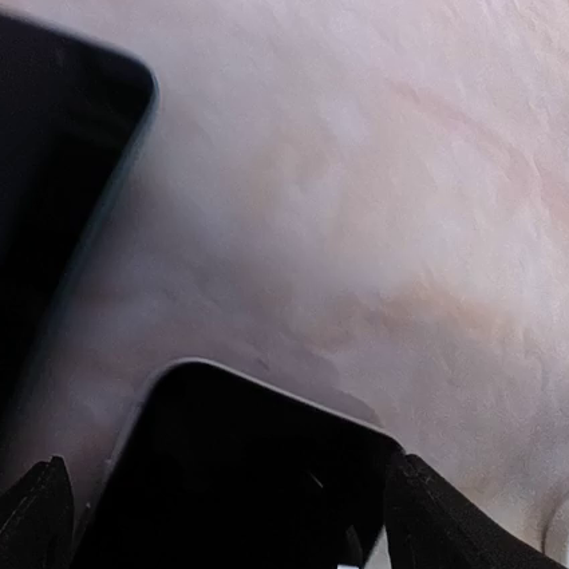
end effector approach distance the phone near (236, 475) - 1 cm
